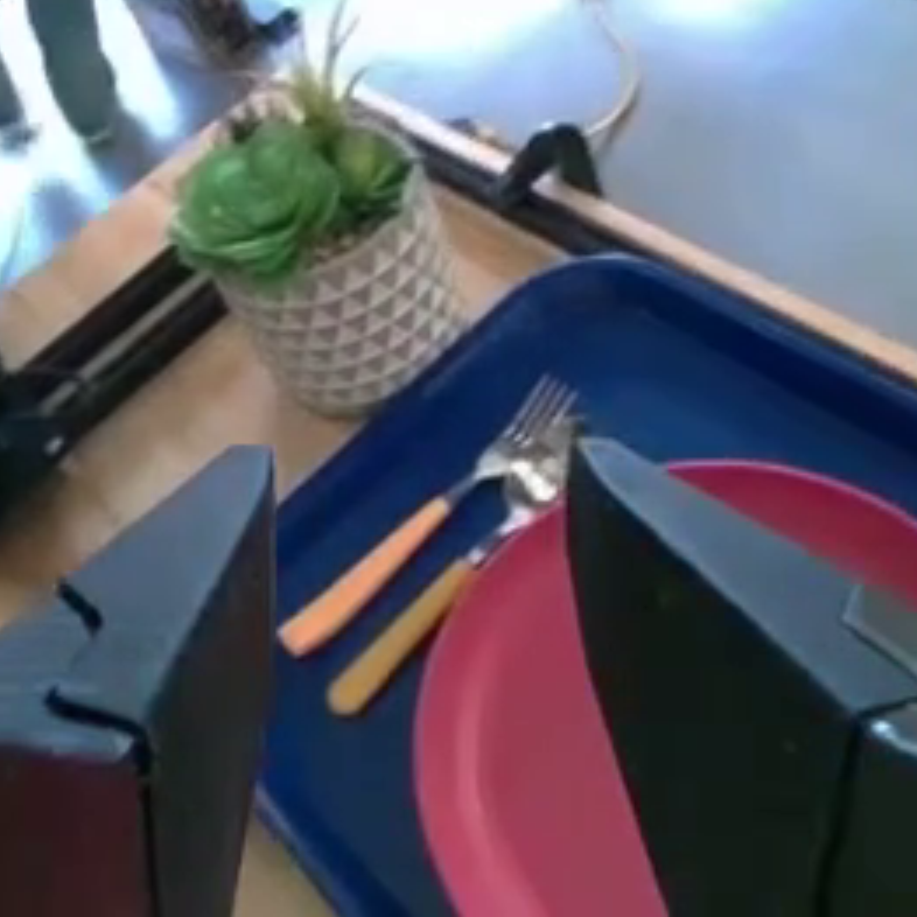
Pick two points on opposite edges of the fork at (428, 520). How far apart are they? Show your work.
Physical size ≈ 20.8 cm
Opposite edges: (291, 652), (567, 389)
Size in the image = √((567 - 291)² + (652 - 389)²) = 381 px
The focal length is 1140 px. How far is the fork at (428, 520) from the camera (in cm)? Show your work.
Distance = focal length · physical size / size in the image = 1140 · 20.8 / 381 = 62.2 cm
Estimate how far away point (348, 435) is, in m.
0.67
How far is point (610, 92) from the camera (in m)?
2.14
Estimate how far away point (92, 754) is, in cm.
5.0
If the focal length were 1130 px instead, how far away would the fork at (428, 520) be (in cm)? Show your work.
Distance = focal length · physical size / size in the image = 1130 · 20.8 / 381 = 61.7 cm
